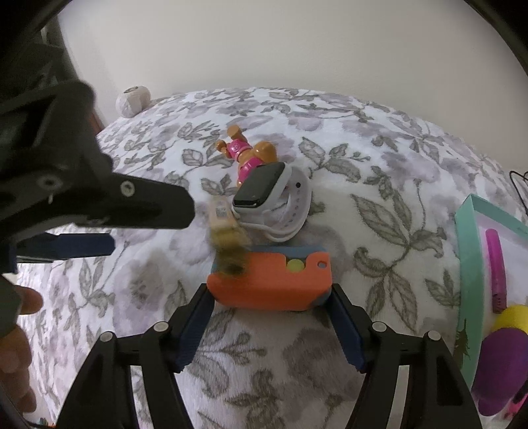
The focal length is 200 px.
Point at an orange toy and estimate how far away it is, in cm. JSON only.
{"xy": [266, 286], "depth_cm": 9.9}
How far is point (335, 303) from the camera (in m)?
0.096
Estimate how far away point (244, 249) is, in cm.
11.0
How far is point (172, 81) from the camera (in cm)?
43.2
